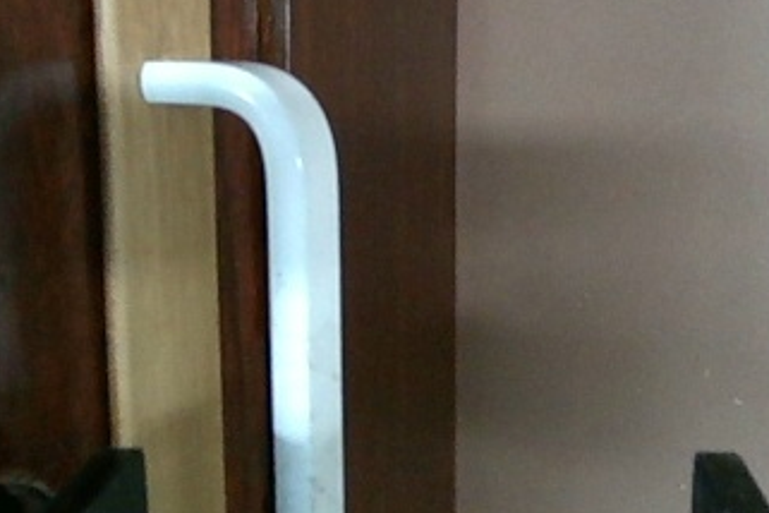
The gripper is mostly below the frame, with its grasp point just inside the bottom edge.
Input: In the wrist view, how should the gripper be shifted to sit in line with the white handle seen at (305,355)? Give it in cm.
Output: Jog 1.8 centimeters left and 2.9 centimeters up.
